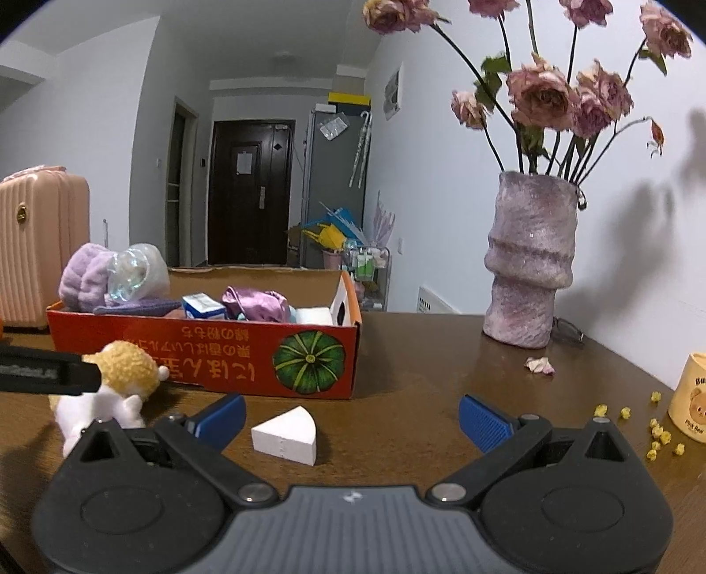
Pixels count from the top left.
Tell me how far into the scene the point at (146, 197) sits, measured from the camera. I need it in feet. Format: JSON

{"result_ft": 7.7}

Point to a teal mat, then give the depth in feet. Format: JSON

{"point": null, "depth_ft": null}

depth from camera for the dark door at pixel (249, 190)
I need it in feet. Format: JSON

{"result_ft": 13.6}

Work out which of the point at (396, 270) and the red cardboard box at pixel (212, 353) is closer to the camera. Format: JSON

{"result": "red cardboard box at pixel (212, 353)"}

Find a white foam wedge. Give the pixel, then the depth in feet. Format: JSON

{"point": [287, 435], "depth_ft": 0.7}

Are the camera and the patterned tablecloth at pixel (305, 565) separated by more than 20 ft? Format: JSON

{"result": null}

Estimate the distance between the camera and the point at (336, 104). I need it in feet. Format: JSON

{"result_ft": 8.4}

